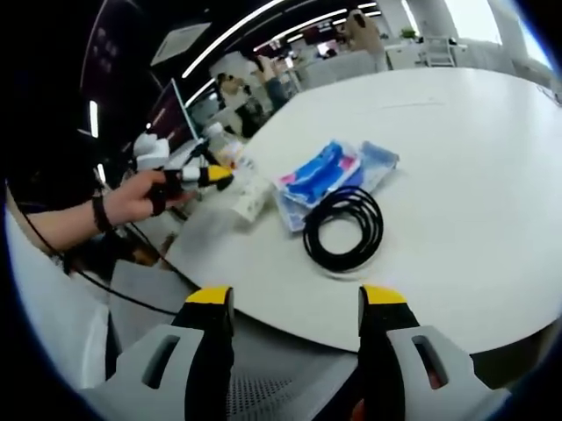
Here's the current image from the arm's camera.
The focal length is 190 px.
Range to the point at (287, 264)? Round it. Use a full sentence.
Measured from the camera, the point at (287, 264) is 25 cm away.
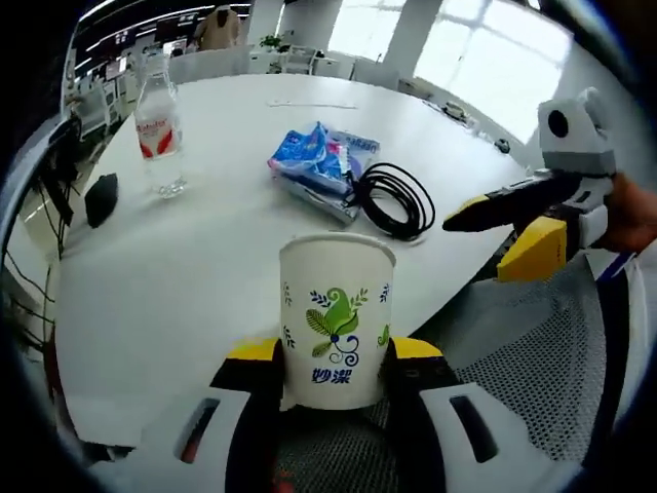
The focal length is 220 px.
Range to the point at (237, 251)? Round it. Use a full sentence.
Measured from the camera, the point at (237, 251) is 20 cm away.
